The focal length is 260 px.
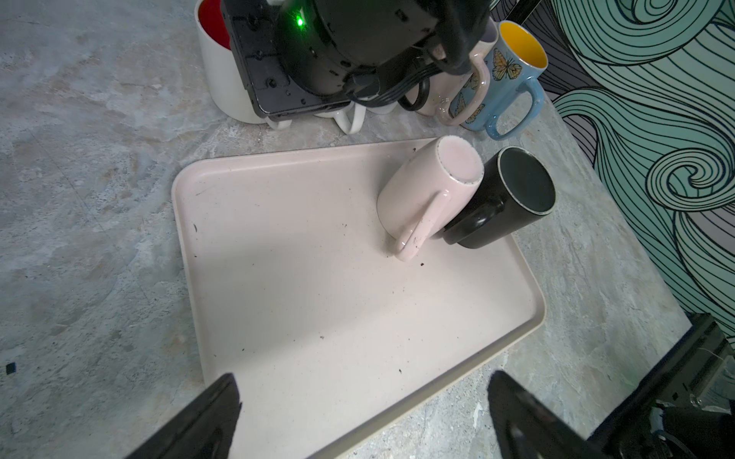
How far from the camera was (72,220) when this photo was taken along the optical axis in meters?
0.209

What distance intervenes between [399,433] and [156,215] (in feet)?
0.936

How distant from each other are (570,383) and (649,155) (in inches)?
19.32

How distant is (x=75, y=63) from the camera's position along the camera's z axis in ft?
0.834

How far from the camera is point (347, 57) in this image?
138 mm

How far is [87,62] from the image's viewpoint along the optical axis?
25.9 centimetres

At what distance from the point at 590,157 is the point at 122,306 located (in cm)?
84.5

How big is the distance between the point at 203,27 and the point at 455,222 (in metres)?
0.298

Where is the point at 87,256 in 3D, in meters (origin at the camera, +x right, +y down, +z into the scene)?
(-0.218, 0.014, 0.204)

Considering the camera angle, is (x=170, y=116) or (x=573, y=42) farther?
(x=573, y=42)

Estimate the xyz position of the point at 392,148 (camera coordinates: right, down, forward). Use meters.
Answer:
(0.041, -0.111, 0.348)

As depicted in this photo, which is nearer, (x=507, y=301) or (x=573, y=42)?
(x=507, y=301)

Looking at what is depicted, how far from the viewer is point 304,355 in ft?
0.750

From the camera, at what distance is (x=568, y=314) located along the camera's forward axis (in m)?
0.359

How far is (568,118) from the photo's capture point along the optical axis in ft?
2.014

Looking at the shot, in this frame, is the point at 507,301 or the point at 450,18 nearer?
the point at 450,18

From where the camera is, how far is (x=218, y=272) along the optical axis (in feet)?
0.749
